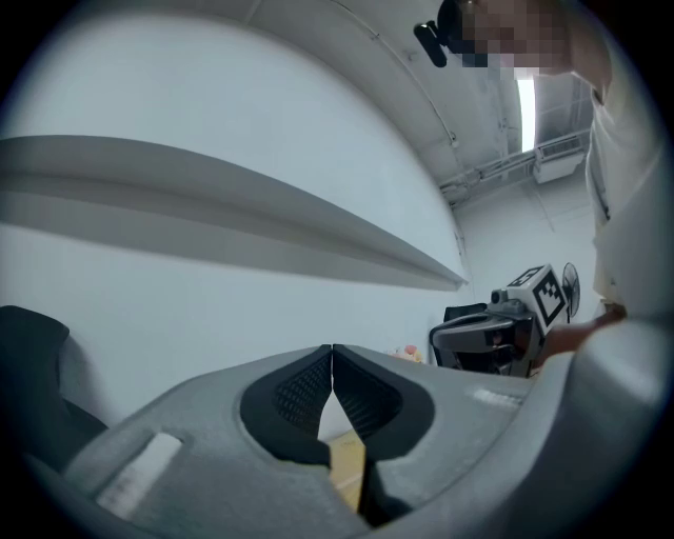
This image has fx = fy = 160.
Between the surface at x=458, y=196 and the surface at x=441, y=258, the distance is 281.8 centimeters.
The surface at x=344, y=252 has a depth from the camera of 62.3 centimeters.
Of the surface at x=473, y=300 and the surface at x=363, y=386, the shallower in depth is the surface at x=363, y=386.
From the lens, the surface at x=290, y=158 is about 32.4 centimeters away.
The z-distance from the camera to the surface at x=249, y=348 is 33.3 centimeters.
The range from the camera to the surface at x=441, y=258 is 108.1 centimeters.
